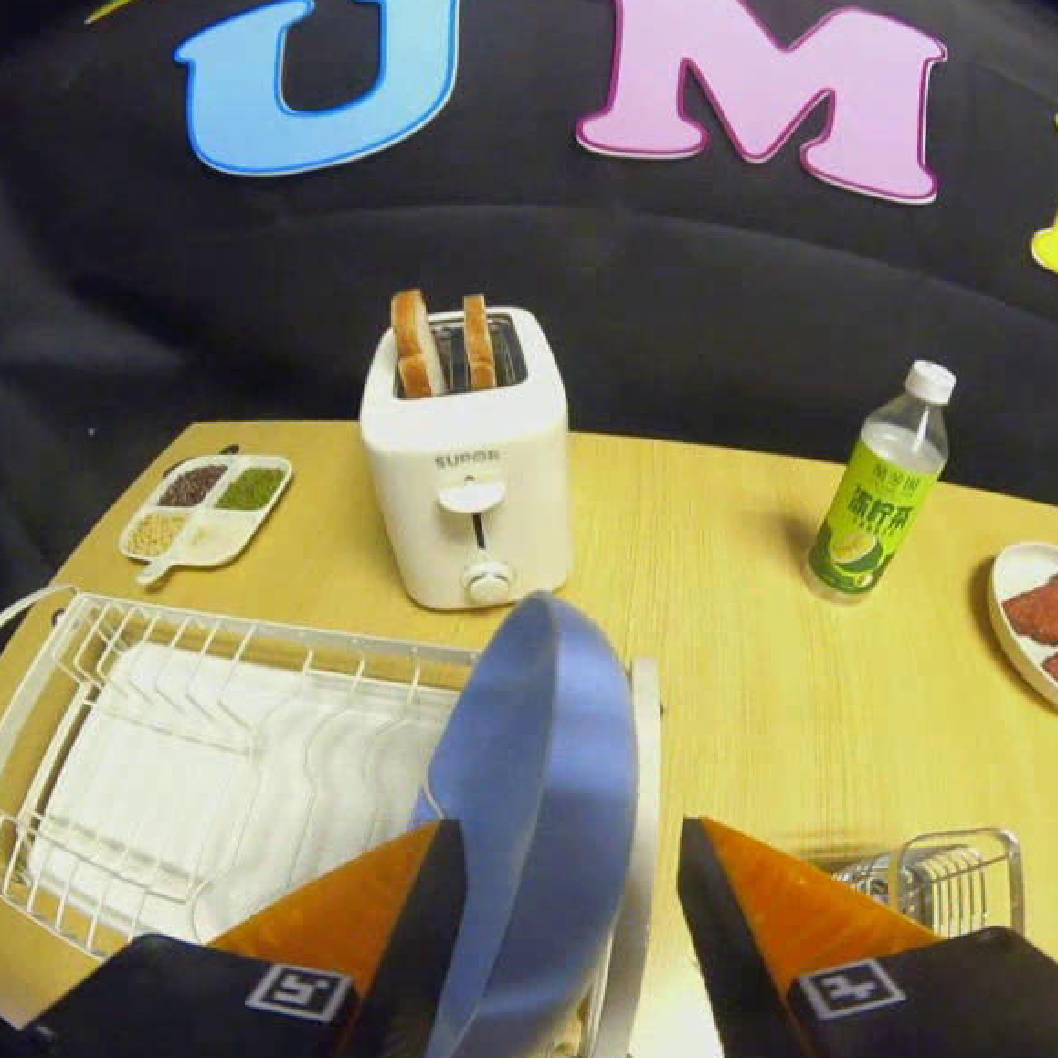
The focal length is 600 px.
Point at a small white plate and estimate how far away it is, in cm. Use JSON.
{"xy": [1033, 561], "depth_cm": 44.3}
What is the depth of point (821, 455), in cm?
64.9
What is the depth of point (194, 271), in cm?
44.9
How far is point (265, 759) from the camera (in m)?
0.320
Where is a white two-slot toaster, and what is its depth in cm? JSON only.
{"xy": [465, 448], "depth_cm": 30.4}
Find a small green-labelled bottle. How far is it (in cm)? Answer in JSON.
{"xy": [903, 433], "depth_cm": 32.4}
